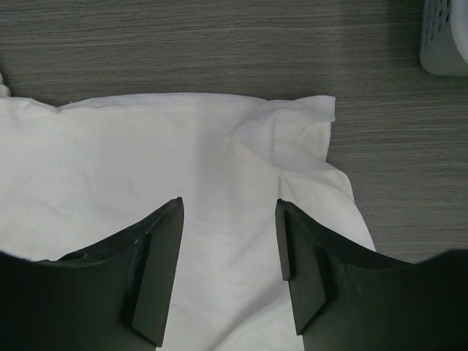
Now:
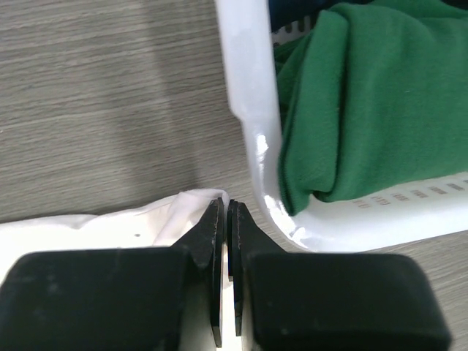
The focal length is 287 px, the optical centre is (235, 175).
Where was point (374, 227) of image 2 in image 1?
out of view
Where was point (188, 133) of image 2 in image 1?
[353, 55]
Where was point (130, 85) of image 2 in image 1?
[319, 13]
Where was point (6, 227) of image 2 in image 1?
[209, 95]
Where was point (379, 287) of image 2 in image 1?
on the gripper
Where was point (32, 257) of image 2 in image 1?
on the gripper
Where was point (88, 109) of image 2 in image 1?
[286, 25]
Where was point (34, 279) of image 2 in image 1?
on the gripper
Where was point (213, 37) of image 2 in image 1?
out of view
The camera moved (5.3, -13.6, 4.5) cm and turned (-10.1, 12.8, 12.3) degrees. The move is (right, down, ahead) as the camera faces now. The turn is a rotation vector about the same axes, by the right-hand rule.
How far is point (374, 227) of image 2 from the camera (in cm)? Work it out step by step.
Same point in image 1: out of view, so can't triangulate
Depth ≈ 11.9 cm
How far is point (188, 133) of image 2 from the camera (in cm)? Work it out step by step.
Same point in image 1: (353, 55)
Lens distortion: small
Without the rotation = (353, 55) rotated by (10.1, -12.8, -12.3) degrees = (257, -18)
Disparity in y = -18 − 133 = -151 px
Pixels from centre = -18 − 175 = -193 px
Depth = (focal length × move down − pixels from centre × move ahead) ÷ disparity = (287 × (-13.6) − (-193) × 4.5) ÷ (-151) = (-3903.2 − (-868.5)) ÷ (-151) = -3034.7 ÷ (-151) = 20.1 cm
